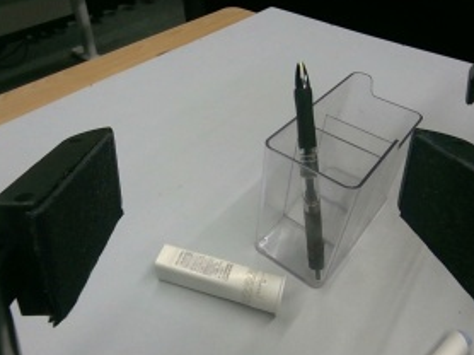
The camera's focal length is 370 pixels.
> From the pen at (302, 87), in which camera directions and by how much does the short white tube at (186, 268) lie? Left/right, up/down, forward/back please. Give it in m. Use signs: + is right and up and forward.
-0.074, -0.118, +0.017
> Hey, can you tell me if the short white tube at (186, 268) is wider than 0.05 meters?
no
